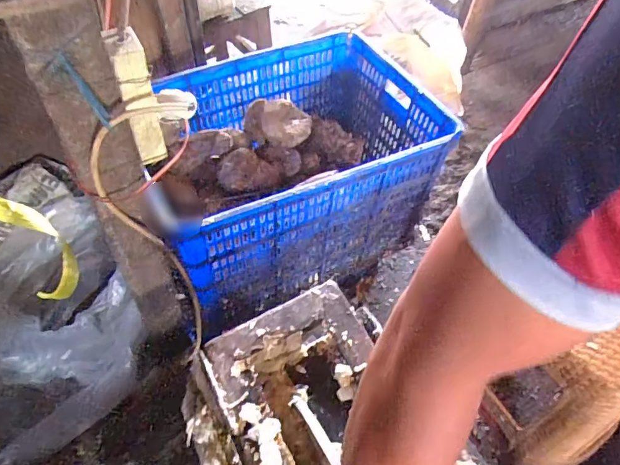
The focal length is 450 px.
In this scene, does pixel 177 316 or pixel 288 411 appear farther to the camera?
pixel 177 316

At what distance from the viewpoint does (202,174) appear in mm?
1015

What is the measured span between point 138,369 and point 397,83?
2.916ft

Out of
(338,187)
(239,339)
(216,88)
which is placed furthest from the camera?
(216,88)

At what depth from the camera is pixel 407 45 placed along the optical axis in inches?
45.17

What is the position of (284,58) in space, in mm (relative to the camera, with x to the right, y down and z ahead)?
(-60, -411, 1044)

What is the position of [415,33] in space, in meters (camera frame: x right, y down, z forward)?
(0.264, -0.500, 1.115)

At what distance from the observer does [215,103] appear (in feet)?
3.332

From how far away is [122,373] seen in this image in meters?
1.025

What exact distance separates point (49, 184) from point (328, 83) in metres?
0.753

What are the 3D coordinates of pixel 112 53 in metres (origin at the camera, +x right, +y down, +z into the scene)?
(-0.228, -0.206, 0.503)

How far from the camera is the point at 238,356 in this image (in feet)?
1.537

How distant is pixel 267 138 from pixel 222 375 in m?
0.678

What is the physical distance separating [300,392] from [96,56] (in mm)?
488

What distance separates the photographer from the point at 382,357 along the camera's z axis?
0.331m

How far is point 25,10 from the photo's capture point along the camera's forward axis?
422 millimetres

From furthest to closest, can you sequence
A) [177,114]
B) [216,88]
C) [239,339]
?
[216,88]
[177,114]
[239,339]

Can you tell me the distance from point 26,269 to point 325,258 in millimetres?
762

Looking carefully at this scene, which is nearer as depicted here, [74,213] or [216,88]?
[216,88]

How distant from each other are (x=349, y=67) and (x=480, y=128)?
0.857 m

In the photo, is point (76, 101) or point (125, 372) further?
point (125, 372)

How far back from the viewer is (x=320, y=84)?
3.705 ft

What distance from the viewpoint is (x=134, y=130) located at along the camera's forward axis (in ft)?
1.938
